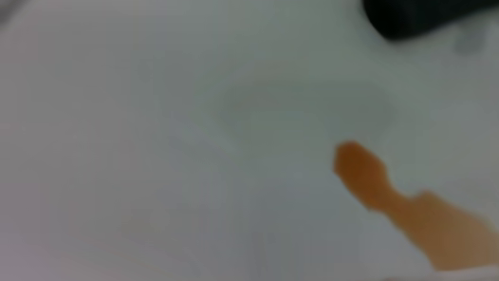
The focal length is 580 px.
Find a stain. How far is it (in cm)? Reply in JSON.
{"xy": [456, 238], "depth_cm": 30.0}
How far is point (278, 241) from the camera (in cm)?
29.6
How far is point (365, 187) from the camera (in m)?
0.32
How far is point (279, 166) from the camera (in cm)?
32.4
